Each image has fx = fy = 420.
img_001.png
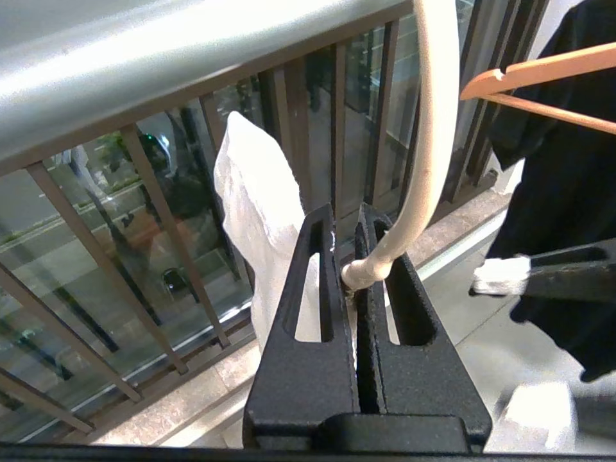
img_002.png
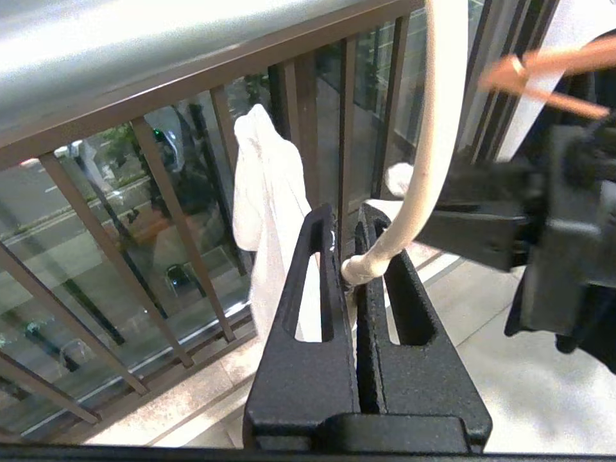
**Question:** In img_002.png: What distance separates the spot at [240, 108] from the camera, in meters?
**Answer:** Around 0.751 metres.

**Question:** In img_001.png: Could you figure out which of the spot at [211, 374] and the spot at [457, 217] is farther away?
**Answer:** The spot at [457, 217] is the more distant one.

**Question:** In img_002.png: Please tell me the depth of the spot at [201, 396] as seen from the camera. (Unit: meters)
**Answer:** 1.083 metres from the camera.

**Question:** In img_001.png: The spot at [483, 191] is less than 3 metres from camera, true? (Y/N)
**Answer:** Y

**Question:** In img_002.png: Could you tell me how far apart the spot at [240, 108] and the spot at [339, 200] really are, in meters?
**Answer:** 0.380 metres

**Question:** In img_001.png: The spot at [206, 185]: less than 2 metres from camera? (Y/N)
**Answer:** Y

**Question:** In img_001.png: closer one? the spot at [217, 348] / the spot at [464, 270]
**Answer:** The spot at [217, 348], by the look of it.

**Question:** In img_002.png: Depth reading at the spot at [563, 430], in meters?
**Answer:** The spot at [563, 430] sits about 1.174 metres away.

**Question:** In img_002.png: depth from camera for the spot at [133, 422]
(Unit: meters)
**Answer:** Approximately 1.048 metres.

